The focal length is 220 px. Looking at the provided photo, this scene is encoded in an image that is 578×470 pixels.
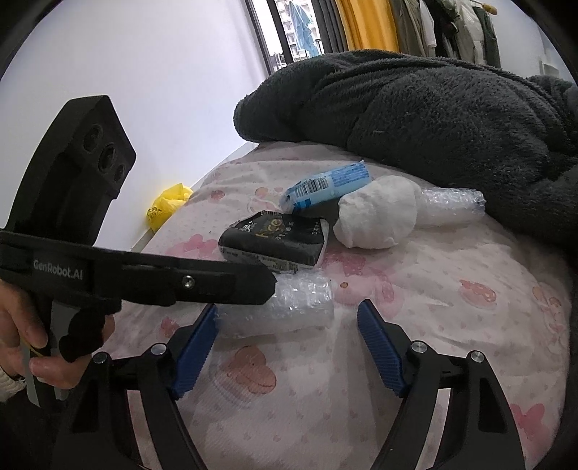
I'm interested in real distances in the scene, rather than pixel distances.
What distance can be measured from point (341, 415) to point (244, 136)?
1.492 feet

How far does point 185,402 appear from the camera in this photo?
8.8 cm

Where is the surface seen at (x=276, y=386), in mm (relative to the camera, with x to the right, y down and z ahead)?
(-6, 70, 94)

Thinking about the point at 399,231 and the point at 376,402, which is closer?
the point at 376,402

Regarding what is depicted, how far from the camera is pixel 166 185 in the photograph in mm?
1125

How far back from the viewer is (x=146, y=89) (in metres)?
0.82

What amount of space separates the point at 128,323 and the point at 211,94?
1677 millimetres

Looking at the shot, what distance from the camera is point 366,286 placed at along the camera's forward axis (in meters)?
0.13

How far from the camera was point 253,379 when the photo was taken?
0.10 m

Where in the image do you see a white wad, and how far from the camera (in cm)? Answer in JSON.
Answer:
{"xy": [375, 220], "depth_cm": 13.3}

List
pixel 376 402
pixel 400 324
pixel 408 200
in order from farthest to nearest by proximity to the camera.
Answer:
pixel 408 200
pixel 400 324
pixel 376 402

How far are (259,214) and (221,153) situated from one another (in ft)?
5.08

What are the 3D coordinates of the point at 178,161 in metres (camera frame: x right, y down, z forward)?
(-0.674, -0.505, 1.173)

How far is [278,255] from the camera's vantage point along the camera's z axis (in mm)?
140

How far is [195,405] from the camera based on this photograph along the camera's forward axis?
8.7 centimetres

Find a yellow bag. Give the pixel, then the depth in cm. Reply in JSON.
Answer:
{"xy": [165, 206], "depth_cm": 99.8}

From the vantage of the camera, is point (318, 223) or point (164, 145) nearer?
point (318, 223)

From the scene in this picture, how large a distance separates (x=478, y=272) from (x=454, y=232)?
0.04m

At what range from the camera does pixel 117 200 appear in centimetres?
85.4
